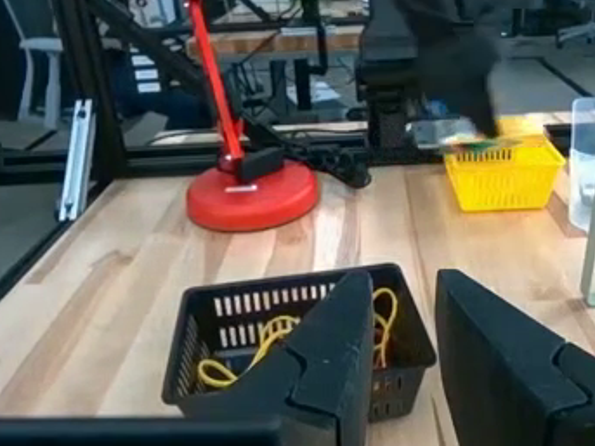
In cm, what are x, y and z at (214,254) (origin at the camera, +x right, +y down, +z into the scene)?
(-7.9, 3.0, 56.3)

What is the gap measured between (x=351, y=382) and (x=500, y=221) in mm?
531

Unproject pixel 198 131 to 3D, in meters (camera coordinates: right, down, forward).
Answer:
(-0.145, -0.138, 0.865)

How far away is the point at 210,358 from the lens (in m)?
0.42

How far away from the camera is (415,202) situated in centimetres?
62.1

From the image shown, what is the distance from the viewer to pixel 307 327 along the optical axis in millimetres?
82

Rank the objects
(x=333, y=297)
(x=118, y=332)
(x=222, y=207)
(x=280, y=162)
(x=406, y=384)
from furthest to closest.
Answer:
(x=280, y=162), (x=222, y=207), (x=118, y=332), (x=406, y=384), (x=333, y=297)

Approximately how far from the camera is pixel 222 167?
0.64 meters

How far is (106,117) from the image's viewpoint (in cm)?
72.6

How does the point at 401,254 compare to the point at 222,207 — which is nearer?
the point at 401,254

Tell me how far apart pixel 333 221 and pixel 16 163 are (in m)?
0.48

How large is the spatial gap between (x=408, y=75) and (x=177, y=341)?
436mm

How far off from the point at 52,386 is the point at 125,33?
426mm

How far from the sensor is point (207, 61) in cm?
60.5

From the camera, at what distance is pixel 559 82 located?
329.6cm

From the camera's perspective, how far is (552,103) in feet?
9.74

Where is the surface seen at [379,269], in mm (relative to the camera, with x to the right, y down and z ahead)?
(60, 34, 411)

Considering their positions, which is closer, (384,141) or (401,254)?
(401,254)

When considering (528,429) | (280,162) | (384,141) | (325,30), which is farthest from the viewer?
(325,30)

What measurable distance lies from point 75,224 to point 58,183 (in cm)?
17.0

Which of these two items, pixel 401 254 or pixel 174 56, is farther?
pixel 174 56

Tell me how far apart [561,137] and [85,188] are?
599 millimetres

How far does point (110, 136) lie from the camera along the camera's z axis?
0.74 m
